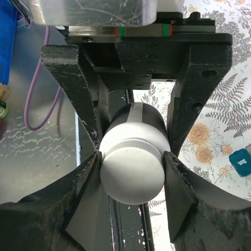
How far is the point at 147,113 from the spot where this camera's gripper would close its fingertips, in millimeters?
38

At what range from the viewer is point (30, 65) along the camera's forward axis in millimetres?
663

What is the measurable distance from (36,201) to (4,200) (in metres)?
0.548

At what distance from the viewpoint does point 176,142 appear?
6.63 inches

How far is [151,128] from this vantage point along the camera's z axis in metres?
0.150

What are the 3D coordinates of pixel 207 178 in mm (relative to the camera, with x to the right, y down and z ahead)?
(141, 90, 382)

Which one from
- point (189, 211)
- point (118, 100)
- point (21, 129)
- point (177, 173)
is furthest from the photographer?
point (21, 129)

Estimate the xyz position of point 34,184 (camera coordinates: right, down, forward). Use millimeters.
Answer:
(-205, 133, 514)

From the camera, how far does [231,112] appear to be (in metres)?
0.404

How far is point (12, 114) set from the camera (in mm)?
621

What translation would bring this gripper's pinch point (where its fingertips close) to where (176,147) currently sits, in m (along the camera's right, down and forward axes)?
(0.034, -0.003, 0.024)

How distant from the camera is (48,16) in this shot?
7.2 centimetres

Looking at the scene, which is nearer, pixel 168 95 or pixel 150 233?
pixel 150 233

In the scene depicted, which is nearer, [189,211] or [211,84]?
[189,211]

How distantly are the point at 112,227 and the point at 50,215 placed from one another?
1.289 feet

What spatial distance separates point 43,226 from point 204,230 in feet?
0.135

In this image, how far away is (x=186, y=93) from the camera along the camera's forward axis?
0.448ft

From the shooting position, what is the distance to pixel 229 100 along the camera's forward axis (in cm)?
41.2

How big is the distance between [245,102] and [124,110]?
0.310 meters

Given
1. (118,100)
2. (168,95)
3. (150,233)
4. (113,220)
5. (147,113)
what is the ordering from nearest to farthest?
(147,113) → (150,233) → (113,220) → (168,95) → (118,100)

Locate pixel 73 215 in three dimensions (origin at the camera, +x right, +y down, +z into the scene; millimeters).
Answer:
(-18, 31, 77)

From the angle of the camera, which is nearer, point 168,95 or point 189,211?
point 189,211

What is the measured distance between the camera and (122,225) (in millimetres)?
409

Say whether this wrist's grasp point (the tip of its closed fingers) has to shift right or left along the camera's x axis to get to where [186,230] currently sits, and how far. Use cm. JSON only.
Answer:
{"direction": "right", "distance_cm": 1.7}

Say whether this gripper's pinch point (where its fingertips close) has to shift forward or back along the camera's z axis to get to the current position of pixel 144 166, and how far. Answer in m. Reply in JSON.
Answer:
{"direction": "back", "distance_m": 0.020}

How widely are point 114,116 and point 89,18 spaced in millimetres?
114

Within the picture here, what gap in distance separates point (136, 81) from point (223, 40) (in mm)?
82
